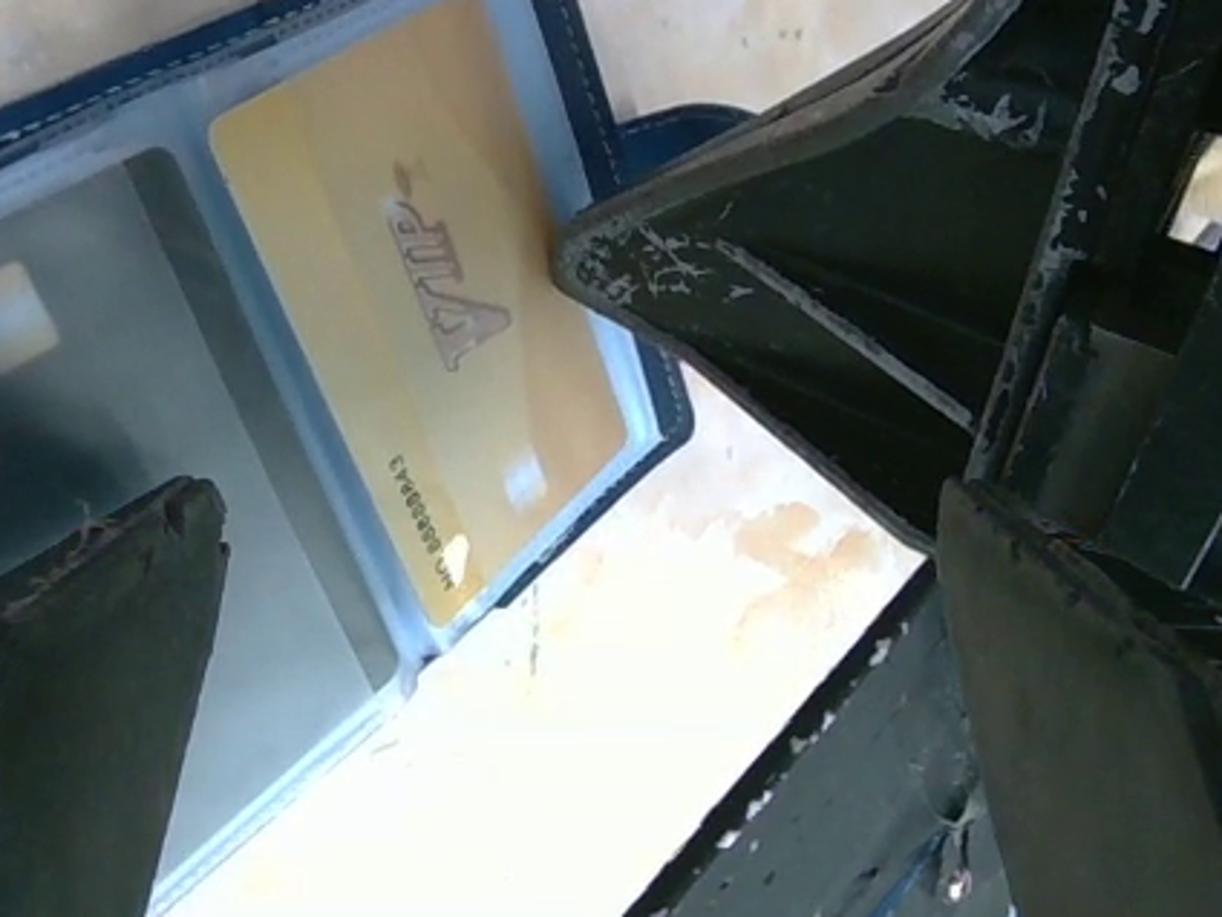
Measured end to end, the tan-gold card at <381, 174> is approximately 82 mm.
